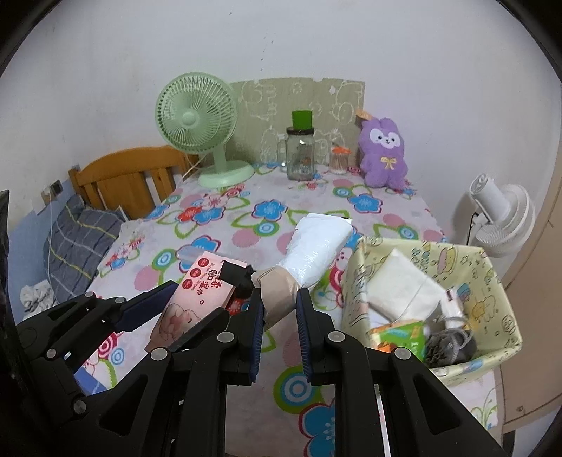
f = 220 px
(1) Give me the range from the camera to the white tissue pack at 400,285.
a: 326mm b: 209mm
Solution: b
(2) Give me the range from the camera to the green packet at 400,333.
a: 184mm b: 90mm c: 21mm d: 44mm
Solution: a
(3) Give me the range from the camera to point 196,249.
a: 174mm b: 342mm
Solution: b
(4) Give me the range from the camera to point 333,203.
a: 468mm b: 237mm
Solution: a
